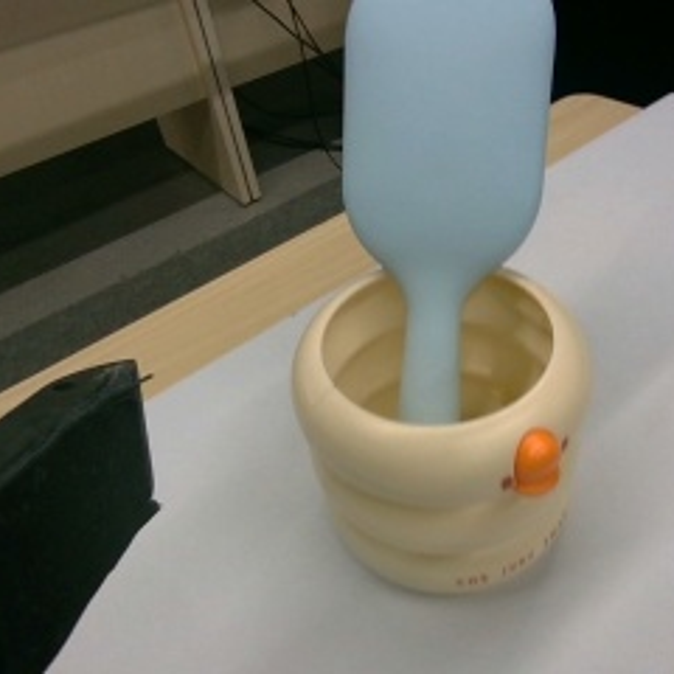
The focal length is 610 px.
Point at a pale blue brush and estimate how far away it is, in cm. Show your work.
Location: (445, 57)
Edge pixels: (349, 207), (534, 213)
Span in pixels = √((534 − 349)² + (213 − 207)²) = 185 px
Physical span ≈ 6.5 cm
Distance from the camera = focal length × physical span / span in pixels = 610 × 6.5 / 185 = 21.4 cm
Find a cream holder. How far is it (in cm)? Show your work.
Location: (445, 495)
Edge pixels: (304, 431), (579, 431)
Span in pixels = 579 − 304 = 275 px
Physical span ≈ 8.8 cm
Distance from the camera = focal length × physical span / span in pixels = 610 × 8.8 / 275 = 19.5 cm
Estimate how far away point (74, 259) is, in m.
1.663
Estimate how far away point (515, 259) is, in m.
0.394
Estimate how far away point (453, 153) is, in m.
0.204
